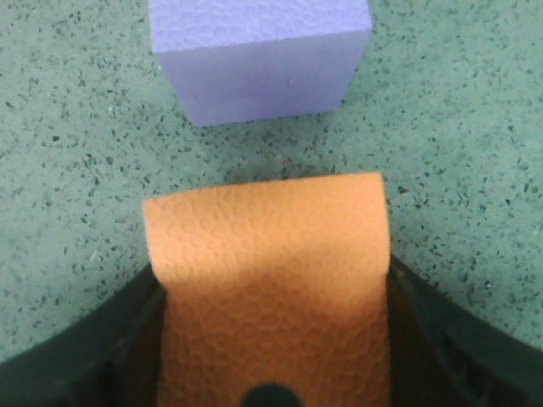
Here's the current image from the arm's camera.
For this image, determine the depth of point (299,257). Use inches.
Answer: The depth is 4.0 in.
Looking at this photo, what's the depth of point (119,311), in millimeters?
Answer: 85 mm.
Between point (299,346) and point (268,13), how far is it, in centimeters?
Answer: The distance is about 8.7 cm.
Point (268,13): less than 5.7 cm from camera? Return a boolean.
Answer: False
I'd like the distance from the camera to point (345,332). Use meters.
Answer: Approximately 0.099 m.
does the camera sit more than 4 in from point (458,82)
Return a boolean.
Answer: True
